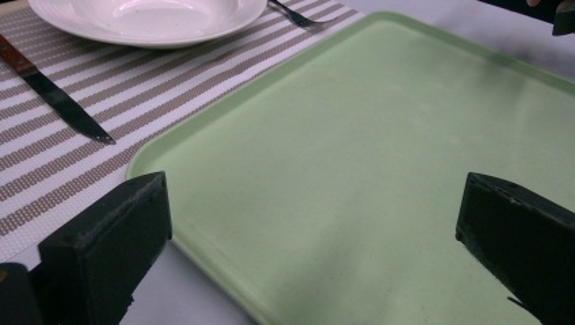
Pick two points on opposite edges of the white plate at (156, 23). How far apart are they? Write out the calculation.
Actual span ≈ 14.9 cm
Edge pixels: (52, 24), (247, 24)
Span in the image = 247 − 52 = 195 px
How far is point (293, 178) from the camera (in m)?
0.20
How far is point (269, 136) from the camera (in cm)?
21.7
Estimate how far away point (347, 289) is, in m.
0.15
